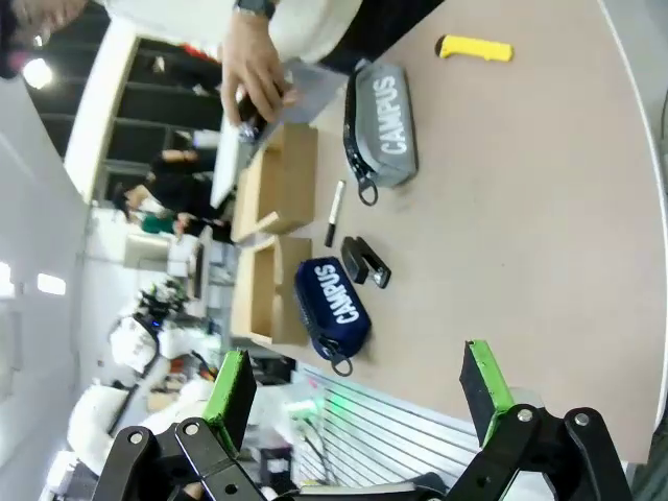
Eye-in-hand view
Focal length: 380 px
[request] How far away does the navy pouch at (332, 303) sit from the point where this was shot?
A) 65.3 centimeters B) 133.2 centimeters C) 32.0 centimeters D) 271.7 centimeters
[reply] A)
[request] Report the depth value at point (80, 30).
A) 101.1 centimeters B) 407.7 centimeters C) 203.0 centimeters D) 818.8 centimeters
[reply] B)
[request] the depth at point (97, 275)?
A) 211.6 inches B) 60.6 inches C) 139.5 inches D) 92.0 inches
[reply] A)
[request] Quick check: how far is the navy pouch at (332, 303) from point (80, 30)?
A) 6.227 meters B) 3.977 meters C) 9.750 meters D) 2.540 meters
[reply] A)
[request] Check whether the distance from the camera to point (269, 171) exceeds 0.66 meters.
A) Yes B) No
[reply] A)
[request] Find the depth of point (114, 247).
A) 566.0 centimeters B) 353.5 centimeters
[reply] A)
